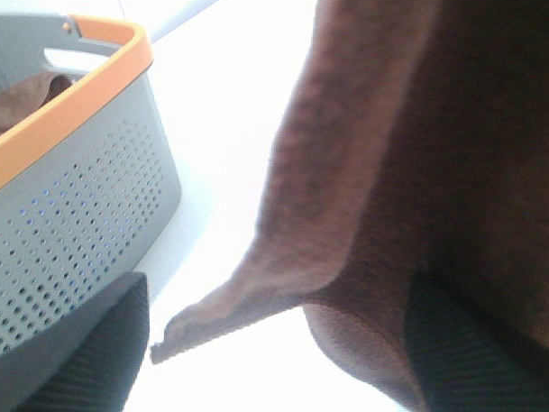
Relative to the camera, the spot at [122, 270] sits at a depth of 413 millimeters.
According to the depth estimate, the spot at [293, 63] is 686 millimeters from the camera.
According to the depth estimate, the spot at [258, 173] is 510 millimeters from the camera.
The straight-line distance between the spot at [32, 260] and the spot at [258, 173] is 255 millimeters.
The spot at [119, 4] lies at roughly 781 millimeters from the camera.
